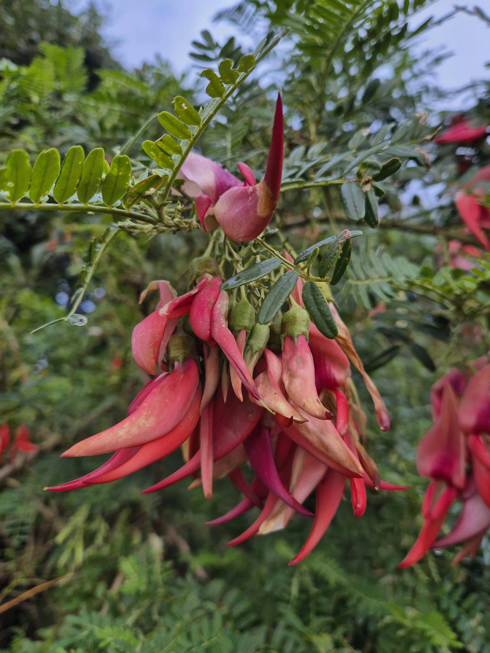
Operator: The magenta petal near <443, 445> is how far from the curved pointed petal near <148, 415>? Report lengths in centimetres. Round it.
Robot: 16
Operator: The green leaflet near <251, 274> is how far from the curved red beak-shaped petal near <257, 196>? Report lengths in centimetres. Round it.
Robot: 3
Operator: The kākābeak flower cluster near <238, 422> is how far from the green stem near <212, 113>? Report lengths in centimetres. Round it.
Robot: 11
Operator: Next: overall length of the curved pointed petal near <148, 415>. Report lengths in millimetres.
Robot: 53
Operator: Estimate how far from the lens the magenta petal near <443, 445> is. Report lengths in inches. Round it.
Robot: 11
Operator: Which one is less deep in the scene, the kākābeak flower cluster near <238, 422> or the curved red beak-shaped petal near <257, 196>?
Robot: curved red beak-shaped petal
